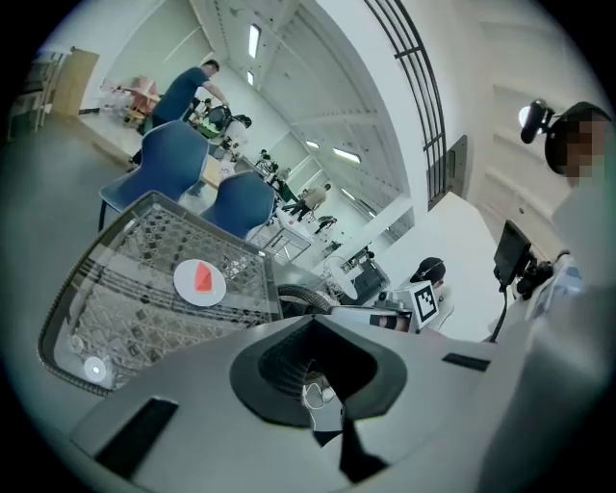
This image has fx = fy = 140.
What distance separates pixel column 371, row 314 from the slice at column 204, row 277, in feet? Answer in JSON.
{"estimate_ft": 1.4}
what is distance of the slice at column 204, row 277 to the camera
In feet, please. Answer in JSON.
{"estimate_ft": 1.2}
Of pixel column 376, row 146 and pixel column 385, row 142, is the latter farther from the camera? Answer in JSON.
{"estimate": false}
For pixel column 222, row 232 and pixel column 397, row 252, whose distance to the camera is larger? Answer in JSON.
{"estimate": "pixel column 397, row 252"}
